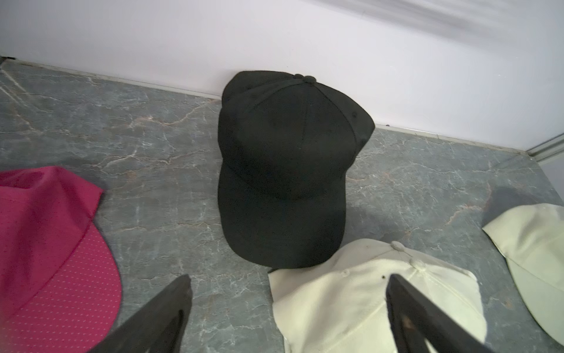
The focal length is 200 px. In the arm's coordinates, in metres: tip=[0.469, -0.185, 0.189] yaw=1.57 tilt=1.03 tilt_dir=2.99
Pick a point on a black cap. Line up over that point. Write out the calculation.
Black cap: at (294, 131)
Where the gripper would land: (249, 295)
Gap right in the picture ≈ 0.026 m
Gap up in the picture ≈ 0.144 m
Picture right, in the arm's axes = (cos(yaw), sin(yaw)) = (cos(1.57), sin(1.57)) = (0.001, 1.000)
Picture up, in the arm's axes = (-sin(yaw), cos(yaw)) = (-1.000, 0.001)
Move = gap right × picture right + gap up × picture up = 0.026 × (0.001, 1.000) + 0.144 × (-1.000, 0.001) = (-0.144, 0.026) m
Target = tip + move = (0.469, -0.185) + (-0.144, 0.026) = (0.325, -0.159) m
Length of the move = √((-0.144)² + 0.026²) = 0.146 m
Lined up before the move (within 0.02 m)? 0.146 ≥ 0.02, so no
